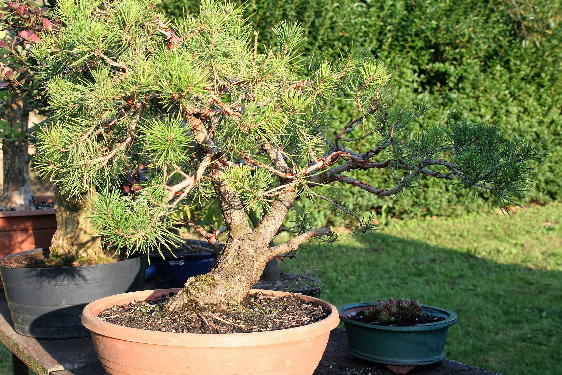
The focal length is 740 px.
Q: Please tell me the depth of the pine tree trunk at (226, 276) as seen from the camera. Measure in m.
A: 1.107
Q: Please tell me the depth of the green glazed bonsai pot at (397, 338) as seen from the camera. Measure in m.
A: 1.168
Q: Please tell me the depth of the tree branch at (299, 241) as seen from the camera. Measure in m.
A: 1.152
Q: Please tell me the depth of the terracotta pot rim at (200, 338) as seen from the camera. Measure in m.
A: 0.957
